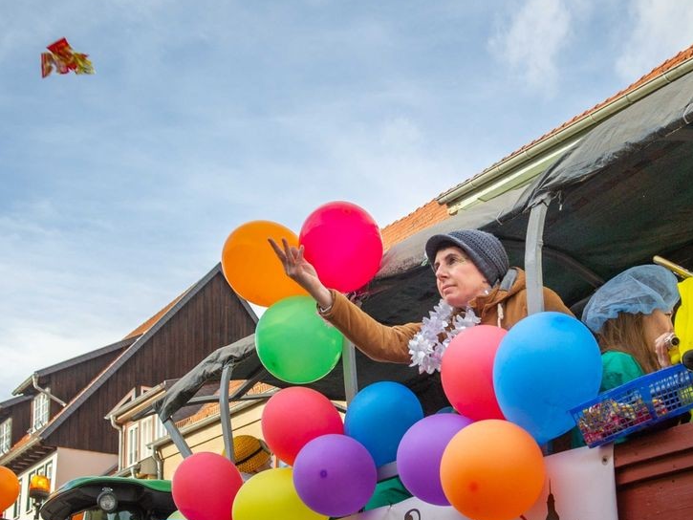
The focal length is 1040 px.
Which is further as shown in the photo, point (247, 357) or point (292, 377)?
point (247, 357)

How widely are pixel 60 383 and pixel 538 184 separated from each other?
3422cm

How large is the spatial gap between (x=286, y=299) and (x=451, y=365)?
1.54 meters

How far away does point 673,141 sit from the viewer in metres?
4.65

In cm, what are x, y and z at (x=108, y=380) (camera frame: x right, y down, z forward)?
(-732, 372, 3290)

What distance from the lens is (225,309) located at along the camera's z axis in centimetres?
3257

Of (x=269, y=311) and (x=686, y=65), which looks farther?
(x=686, y=65)

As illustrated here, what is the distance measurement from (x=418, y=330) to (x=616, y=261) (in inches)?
55.3

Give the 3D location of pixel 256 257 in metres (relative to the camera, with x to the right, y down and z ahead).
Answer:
(-0.47, -0.01, 5.48)

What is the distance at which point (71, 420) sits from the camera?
32.7 meters

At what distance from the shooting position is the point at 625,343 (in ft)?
13.6

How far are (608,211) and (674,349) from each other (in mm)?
1600

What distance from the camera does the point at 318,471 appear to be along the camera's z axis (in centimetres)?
456

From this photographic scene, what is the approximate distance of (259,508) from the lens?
4.97 m

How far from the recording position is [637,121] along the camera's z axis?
381 centimetres

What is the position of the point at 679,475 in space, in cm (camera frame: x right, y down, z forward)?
(107, 69, 331)

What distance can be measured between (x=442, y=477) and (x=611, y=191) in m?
1.94

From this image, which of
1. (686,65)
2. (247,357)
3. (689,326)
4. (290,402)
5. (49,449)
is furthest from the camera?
(49,449)

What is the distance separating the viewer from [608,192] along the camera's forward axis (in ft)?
16.3

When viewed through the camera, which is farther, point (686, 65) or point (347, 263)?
point (686, 65)

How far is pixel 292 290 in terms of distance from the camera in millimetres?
5554

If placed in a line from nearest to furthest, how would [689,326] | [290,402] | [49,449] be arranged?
[689,326], [290,402], [49,449]

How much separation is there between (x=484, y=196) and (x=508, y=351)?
1377 cm
